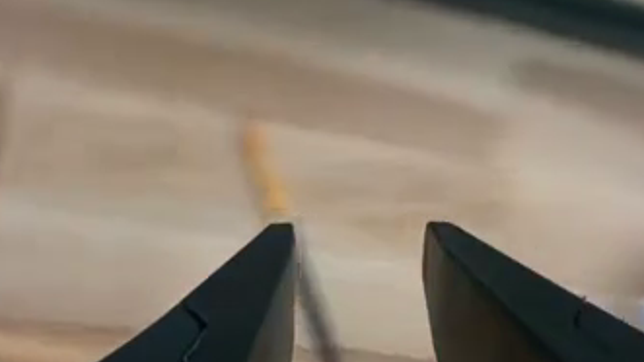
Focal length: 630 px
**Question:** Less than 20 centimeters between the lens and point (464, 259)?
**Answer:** Yes

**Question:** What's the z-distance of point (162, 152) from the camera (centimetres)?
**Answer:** 22.0 centimeters

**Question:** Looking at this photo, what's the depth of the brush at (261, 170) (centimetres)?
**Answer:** 22.8 centimeters

